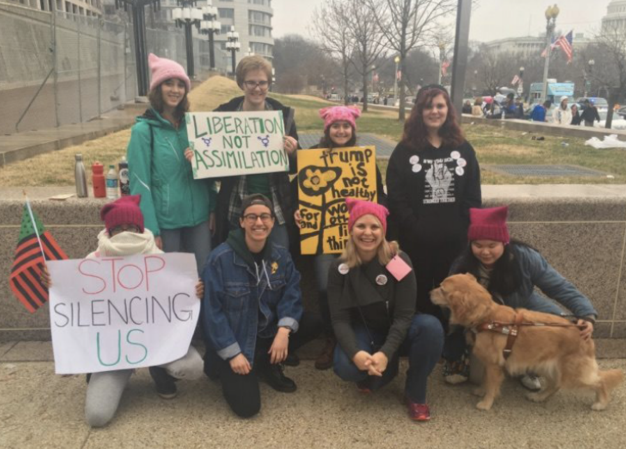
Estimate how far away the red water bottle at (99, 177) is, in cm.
415.2
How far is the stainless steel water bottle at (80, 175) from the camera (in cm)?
413.7
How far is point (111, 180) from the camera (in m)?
4.102
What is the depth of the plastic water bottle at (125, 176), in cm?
399.8
